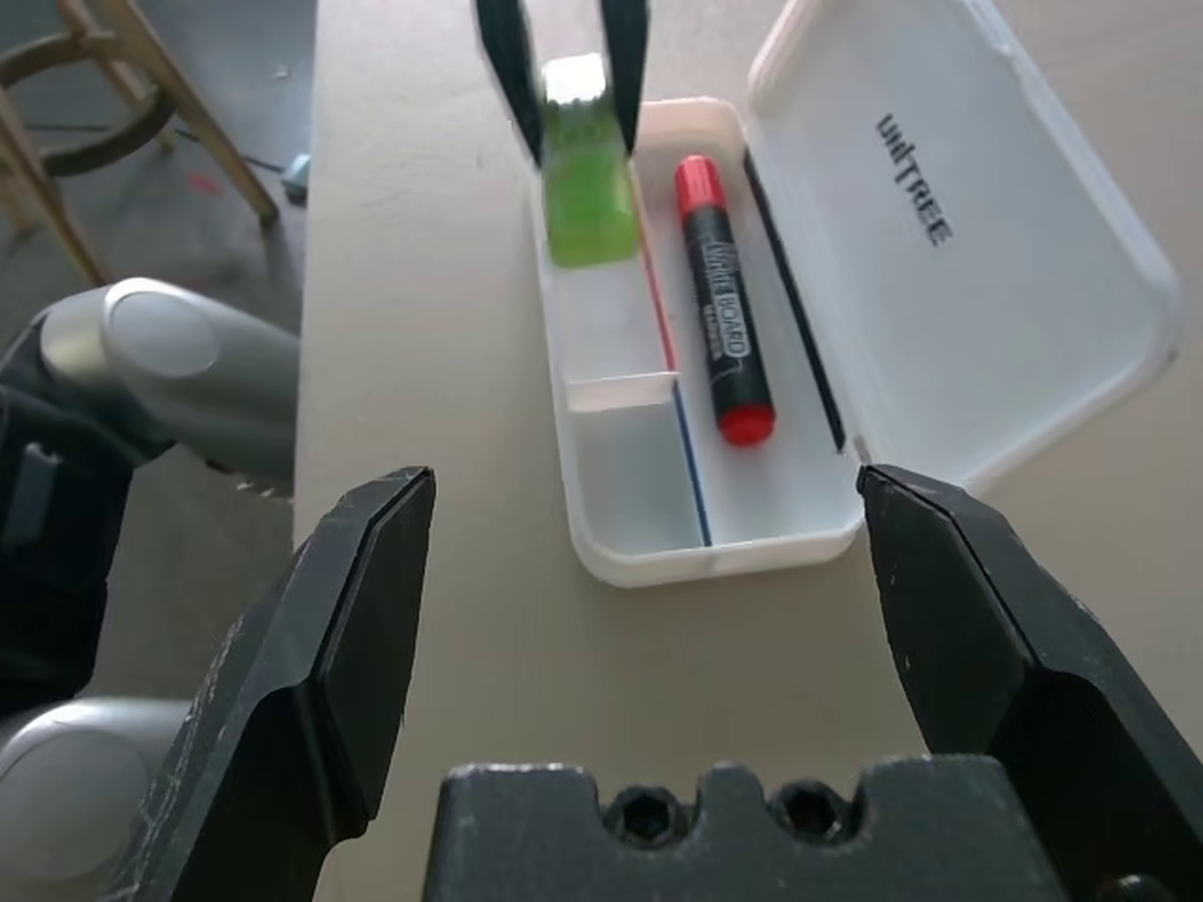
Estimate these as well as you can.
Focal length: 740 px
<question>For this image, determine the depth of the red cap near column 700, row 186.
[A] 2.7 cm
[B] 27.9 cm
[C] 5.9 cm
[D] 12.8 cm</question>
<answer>B</answer>
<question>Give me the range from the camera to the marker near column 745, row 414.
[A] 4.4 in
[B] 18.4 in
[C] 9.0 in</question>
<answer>C</answer>
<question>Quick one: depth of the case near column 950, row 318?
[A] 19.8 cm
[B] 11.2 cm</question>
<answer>A</answer>
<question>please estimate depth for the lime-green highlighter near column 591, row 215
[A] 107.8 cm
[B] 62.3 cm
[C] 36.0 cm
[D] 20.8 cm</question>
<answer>D</answer>
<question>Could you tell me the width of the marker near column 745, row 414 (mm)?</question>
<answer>16 mm</answer>
